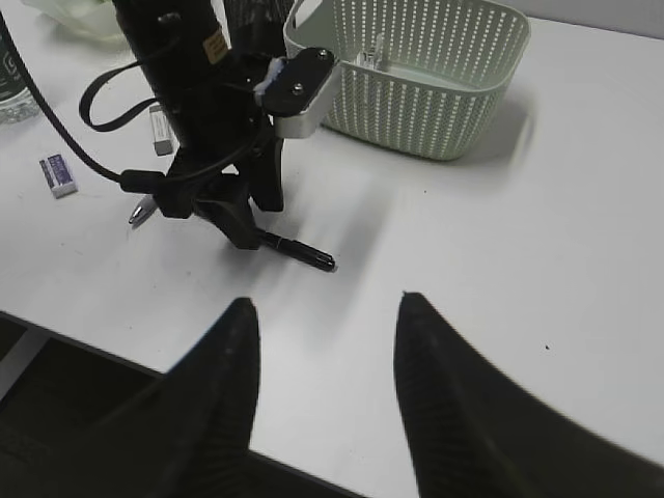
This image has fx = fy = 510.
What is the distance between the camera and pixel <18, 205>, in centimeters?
approximately 44.6cm
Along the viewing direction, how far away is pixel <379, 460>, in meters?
approximately 0.310m
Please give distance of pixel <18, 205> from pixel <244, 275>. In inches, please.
approximately 8.6in
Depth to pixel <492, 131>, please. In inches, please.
approximately 19.4in
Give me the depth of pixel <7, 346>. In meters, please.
approximately 1.123m
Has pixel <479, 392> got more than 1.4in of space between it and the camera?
yep
